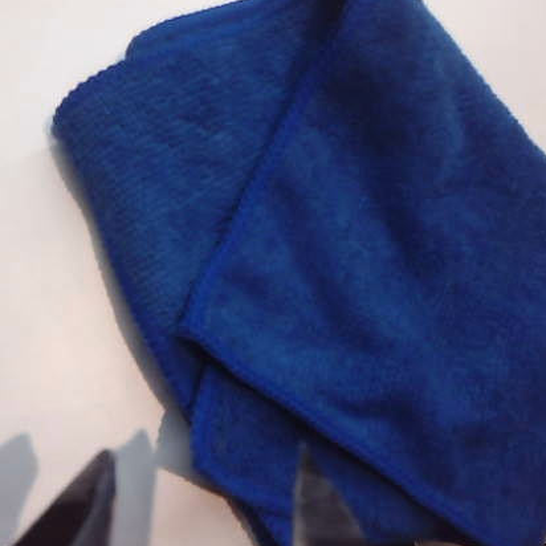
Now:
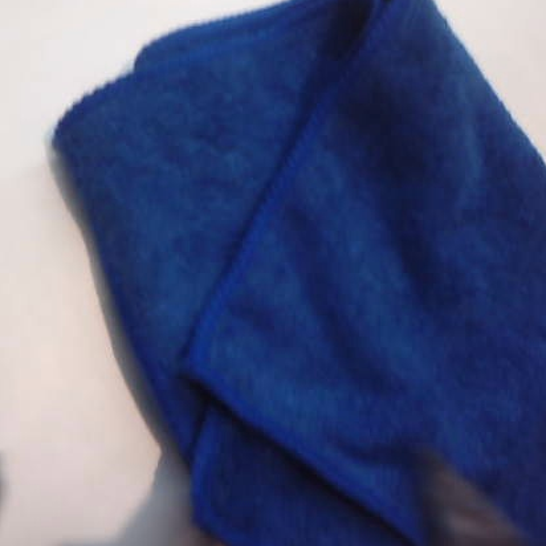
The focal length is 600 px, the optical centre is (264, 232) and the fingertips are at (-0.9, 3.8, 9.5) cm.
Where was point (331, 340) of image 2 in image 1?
[322, 304]
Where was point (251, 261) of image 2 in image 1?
[242, 233]
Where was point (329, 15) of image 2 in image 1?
[311, 2]
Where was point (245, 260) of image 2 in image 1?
[237, 231]
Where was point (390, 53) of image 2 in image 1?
[367, 33]
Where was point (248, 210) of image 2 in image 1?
[238, 185]
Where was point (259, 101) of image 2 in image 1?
[245, 84]
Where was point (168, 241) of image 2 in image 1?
[163, 216]
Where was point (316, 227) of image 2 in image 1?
[303, 200]
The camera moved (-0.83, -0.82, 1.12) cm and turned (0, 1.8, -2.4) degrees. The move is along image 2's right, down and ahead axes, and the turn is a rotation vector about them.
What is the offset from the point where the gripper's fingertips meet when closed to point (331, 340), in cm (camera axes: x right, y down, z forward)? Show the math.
In image 1: (322, 304)
Lens distortion: small
Corrected for the turn = (322, 304) rotated by (0, -1.8, 2.4) degrees = (300, 306)
Parallax in y = 306 - 340 = -34 px
Pixels from centre = 306 - 232 = 74 px
Depth = (focal length * move down - pixels from centre * move ahead) / parallax = (600 * (-0.82) - 74 * 1.12) / (-34) = (-492 - 82.88) / (-34) = -574.88 / (-34) = 16.9 cm
Right of the camera = (x - centre x) * depth / focal length = (331 - 264) * 16.9 / 600 = 1.9 cm
Down from the camera = (y - centre y) * depth / focal length = (340 - 232) * 16.9 / 600 = 3.0 cm
Offset = (right, down, depth) - fingertips = (1.9, 3.0, 16.9) - (-0.9, 3.8, 9.5) = (2.8, -0.8, 7.4) cm
If I closed now, would that point be between the fingertips? no
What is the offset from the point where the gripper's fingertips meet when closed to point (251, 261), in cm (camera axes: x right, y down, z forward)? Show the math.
In image 1: (242, 233)
Lens distortion: small
Corrected for the turn = (242, 233) rotated by (0, -1.8, 2.4) degrees = (223, 232)
Parallax in y = 232 - 261 = -29 px
Pixels from centre = 232 - 232 = 0 px
Depth = (focal length * move down - pixels from centre * move ahead) / parallax = (600 * (-0.82) - 0 * 1.12) / (-29) = (-492 - 0) / (-29) = -492 / (-29) = 17.0 cm
Right of the camera = (x - centre x) * depth / focal length = (251 - 264) * 17.0 / 600 = -0.4 cm
Down from the camera = (y - centre y) * depth / focal length = (261 - 232) * 17.0 / 600 = 0.8 cm
Offset = (right, down, depth) - fingertips = (-0.4, 0.8, 17.0) - (-0.9, 3.8, 9.5) = (0.5, -3.0, 7.5) cm
If I closed now, would that point be between the fingertips? no
